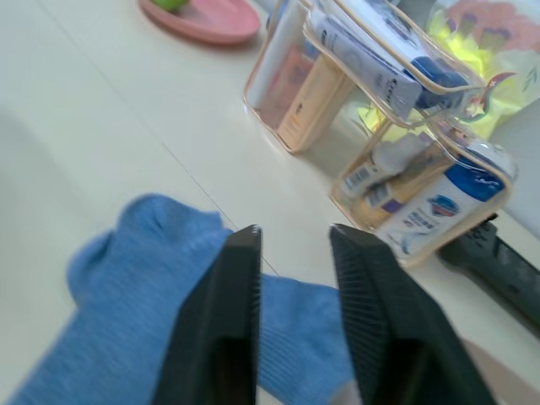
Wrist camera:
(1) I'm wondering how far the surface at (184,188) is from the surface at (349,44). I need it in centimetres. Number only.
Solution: 18.7
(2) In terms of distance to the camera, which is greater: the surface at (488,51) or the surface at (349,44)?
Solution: surface at (488,51)
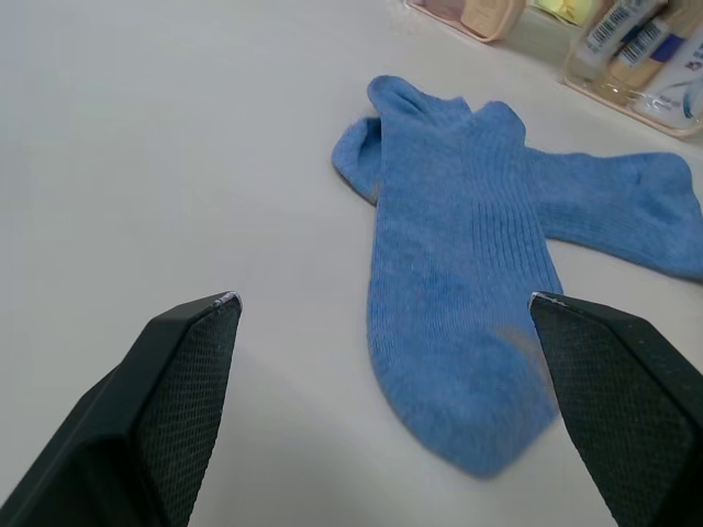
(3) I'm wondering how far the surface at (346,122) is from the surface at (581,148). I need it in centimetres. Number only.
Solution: 16.5
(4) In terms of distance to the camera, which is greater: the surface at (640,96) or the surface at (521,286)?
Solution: surface at (640,96)
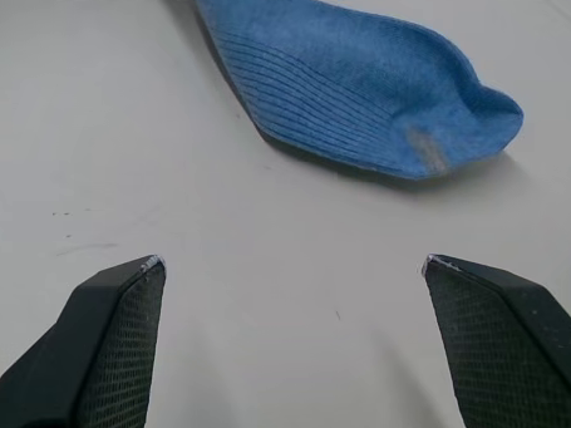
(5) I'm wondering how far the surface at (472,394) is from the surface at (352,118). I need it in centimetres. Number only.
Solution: 14.5
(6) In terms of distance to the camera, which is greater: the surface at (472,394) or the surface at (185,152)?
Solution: surface at (185,152)
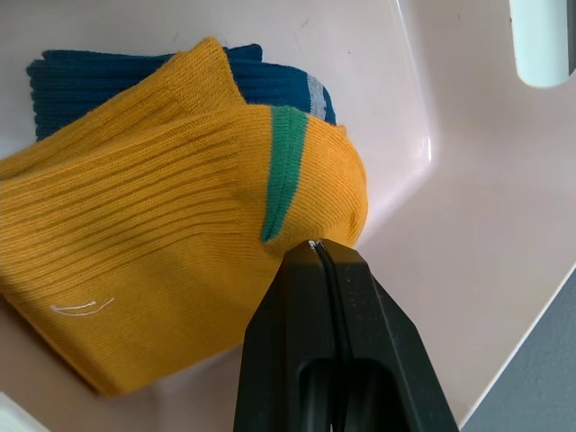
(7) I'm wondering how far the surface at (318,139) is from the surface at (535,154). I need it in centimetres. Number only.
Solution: 14.6
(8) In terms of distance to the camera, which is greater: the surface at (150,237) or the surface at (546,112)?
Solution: surface at (546,112)
